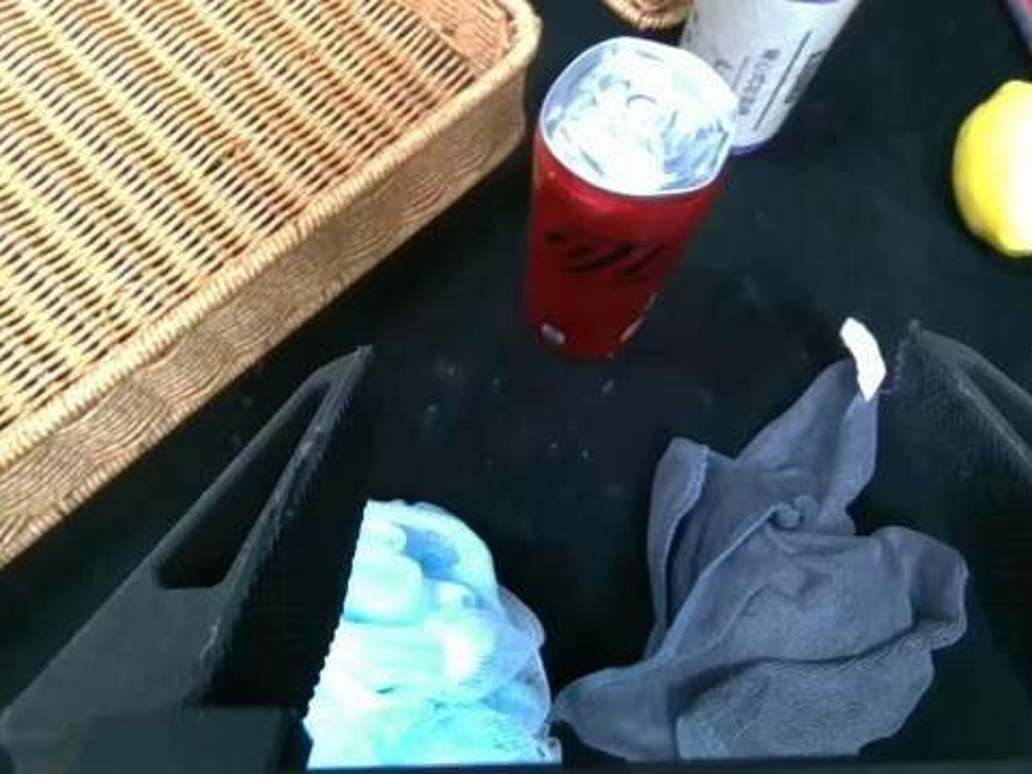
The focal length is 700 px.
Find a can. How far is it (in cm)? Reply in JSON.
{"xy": [635, 115], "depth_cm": 19.2}
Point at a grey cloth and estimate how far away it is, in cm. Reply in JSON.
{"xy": [807, 611], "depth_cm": 26.0}
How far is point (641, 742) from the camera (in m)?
0.276
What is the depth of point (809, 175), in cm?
36.4
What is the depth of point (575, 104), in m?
0.191
